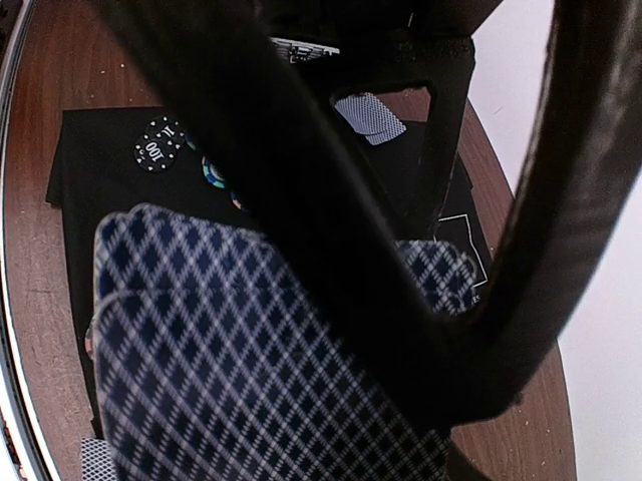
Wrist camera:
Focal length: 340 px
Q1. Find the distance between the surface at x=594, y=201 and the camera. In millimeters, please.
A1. 30 millimeters

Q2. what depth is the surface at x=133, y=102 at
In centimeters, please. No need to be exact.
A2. 28 centimeters

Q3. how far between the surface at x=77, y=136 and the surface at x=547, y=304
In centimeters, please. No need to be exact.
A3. 33 centimeters

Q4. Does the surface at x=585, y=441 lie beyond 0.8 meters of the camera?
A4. no

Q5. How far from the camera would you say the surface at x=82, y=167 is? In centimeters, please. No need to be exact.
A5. 23 centimeters

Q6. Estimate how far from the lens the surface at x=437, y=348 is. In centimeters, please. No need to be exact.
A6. 4 centimeters

